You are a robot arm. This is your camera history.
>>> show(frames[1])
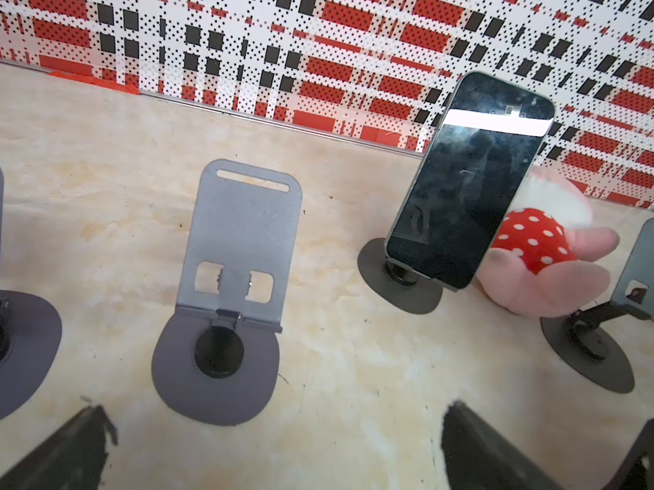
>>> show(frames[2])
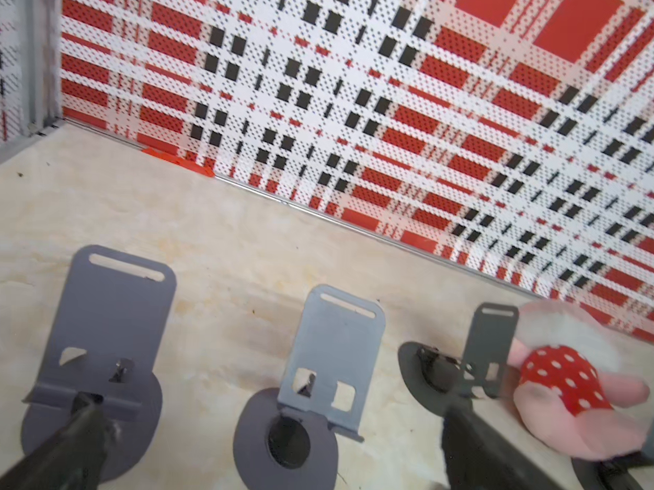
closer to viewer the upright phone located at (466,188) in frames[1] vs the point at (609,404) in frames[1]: upright phone located at (466,188) in frames[1]
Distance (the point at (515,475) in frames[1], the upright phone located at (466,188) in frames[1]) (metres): 0.236
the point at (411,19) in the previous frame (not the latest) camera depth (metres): 0.483
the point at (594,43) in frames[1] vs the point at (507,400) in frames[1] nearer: point at (507,400) in frames[1]
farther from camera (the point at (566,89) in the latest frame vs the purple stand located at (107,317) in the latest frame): point at (566,89) in the latest frame
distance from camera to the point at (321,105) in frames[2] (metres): 0.520
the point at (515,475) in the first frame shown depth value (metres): 0.077
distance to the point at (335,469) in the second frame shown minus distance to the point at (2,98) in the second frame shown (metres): -0.115
